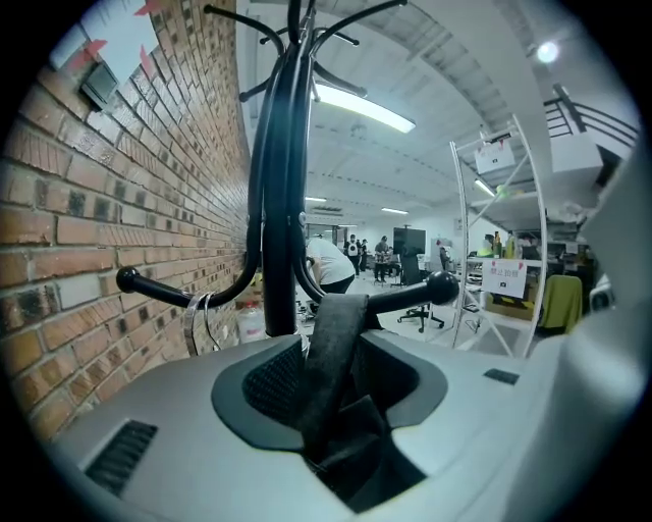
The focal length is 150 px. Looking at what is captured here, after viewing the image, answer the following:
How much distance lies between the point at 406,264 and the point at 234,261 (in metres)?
2.28

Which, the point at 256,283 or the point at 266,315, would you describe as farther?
the point at 256,283

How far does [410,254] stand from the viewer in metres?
2.23

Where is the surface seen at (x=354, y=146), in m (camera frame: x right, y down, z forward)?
(0.469, -1.989, 2.304)

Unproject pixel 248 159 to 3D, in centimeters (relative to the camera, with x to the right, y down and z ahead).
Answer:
(-104.6, -133.6, 169.5)

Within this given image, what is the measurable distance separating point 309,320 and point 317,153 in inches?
112.75

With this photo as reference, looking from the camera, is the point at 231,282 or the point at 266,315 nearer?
the point at 266,315

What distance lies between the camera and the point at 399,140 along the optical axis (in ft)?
6.61

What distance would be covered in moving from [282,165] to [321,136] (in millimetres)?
2692

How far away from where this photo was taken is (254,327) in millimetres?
1425

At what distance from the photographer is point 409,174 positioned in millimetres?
3076

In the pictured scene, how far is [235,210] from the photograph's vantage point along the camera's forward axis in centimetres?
143.4

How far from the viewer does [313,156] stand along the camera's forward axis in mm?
2602

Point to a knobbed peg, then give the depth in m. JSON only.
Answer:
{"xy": [440, 288], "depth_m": 0.078}

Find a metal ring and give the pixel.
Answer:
[191,318]

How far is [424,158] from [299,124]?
11.517 feet

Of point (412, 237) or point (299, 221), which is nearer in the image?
point (299, 221)

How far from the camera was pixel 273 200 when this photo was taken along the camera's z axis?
12.3cm

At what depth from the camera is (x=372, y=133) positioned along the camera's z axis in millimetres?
1932
